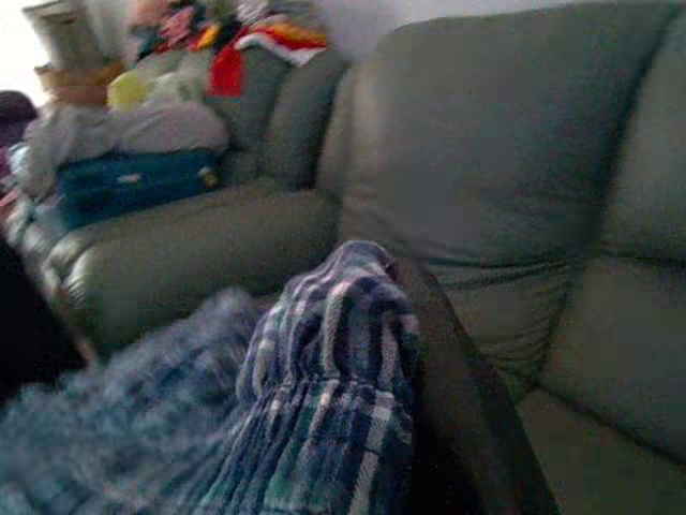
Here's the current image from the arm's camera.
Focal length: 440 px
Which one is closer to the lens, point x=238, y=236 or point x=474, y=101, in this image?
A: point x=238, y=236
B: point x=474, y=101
B
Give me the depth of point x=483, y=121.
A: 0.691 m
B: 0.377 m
A
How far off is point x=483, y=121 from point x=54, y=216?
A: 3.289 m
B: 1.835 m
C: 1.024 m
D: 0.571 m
C
